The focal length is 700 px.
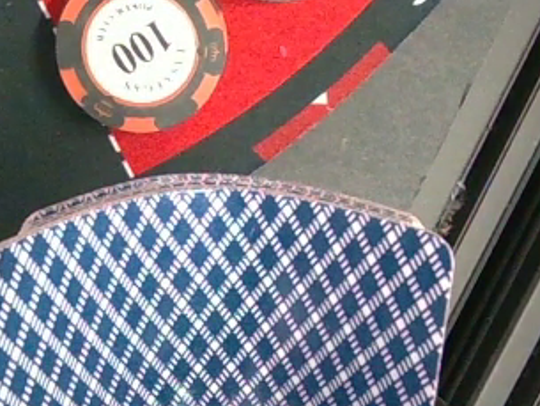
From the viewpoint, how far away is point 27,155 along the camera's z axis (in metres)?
0.173

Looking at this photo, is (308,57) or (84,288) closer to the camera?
(84,288)

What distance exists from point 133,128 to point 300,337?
9.9 cm

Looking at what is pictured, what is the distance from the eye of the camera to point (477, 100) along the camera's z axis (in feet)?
0.649

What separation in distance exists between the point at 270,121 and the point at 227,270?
11.2 cm

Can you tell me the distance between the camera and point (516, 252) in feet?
0.682

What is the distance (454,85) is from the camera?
0.639ft

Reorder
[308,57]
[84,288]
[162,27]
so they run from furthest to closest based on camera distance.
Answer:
1. [308,57]
2. [162,27]
3. [84,288]

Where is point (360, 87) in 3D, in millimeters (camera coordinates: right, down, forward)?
(24, -31, 190)

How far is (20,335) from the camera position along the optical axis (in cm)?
7.0

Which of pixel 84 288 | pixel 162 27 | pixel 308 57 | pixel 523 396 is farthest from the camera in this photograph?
pixel 523 396

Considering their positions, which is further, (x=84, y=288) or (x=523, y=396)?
(x=523, y=396)

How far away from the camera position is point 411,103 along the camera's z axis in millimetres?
193

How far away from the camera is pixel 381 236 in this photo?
0.076 metres

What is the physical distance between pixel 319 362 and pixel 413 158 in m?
0.124

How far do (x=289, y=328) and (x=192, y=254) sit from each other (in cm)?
1.4

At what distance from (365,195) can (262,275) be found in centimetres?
12.1

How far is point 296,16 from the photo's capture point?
18.1 centimetres

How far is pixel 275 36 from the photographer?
0.181 meters

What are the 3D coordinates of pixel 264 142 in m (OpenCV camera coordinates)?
(-0.002, -0.016, 0.184)

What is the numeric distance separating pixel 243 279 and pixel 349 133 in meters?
0.120

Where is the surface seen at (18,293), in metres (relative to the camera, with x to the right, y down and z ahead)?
(-0.025, 0.009, 0.069)
